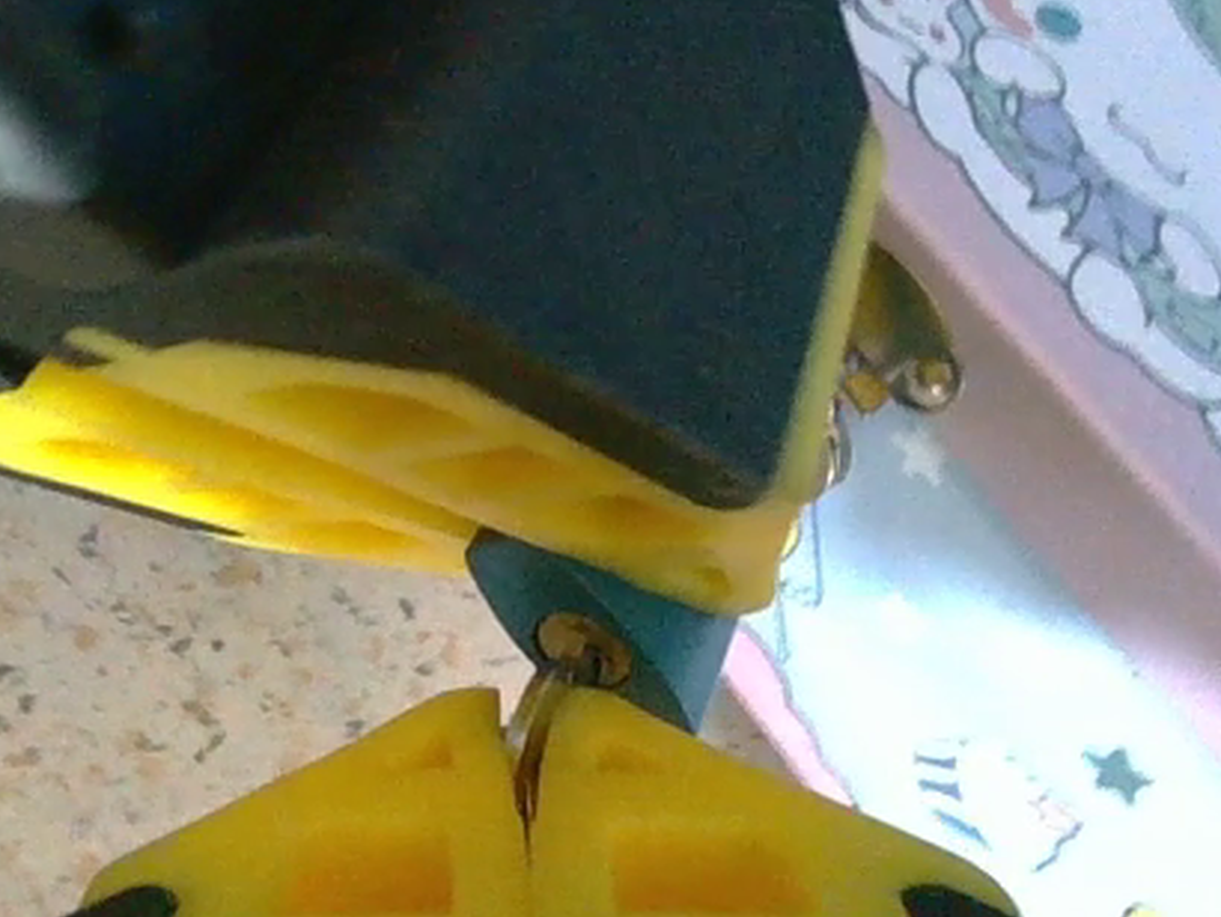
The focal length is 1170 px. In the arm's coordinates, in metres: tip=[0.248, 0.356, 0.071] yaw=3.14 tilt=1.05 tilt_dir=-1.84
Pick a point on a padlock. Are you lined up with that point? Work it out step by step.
Padlock: pixel (620, 626)
Where the gripper would land, going straight down: (326, 844)
Gap right in the picture ≈ 0.002 m
Gap up in the picture ≈ 0.009 m
Picture right, in the arm's axes = (cos(yaw), sin(yaw)) = (cos(3.14), sin(3.14)) = (-1.000, 0.002)
Picture up, in the arm's axes = (-sin(yaw), cos(yaw)) = (-0.002, -1.000)
Move = gap right × picture right + gap up × picture up = 0.002 × (-1.000, 0.002) + 0.009 × (-0.002, -1.000) = (-0.002, -0.009) m
Target = tip + move = (0.248, 0.356) + (-0.002, -0.009) = (0.246, 0.347) m
Distance to move = √((-0.002)² + (-0.009)²) = 0.009 m
Lined up (within 0.02 m)? 0.009 < 0.02, so yes
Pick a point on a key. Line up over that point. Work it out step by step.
Key: pixel (540, 713)
Where the gripper would land, going straight down: (326, 844)
Gap right in the picture ≈ -0.004 m
Gap up in the picture ≈ 0.002 m
Picture right, in the arm's axes = (cos(yaw), sin(yaw)) = (cos(3.14), sin(3.14)) = (-1.000, 0.002)
Picture up, in the arm's axes = (-sin(yaw), cos(yaw)) = (-0.002, -1.000)
Move = gap right × picture right + gap up × picture up = -0.004 × (-1.000, 0.002) + 0.002 × (-0.002, -1.000) = (0.004, -0.002) m
Target = tip + move = (0.248, 0.356) + (0.004, -0.002) = (0.252, 0.354) m
Distance to move = √(0.004² + (-0.002)²) = 0.004 m
Already lined up (within 0.02 m)? 0.004 < 0.02, so yes
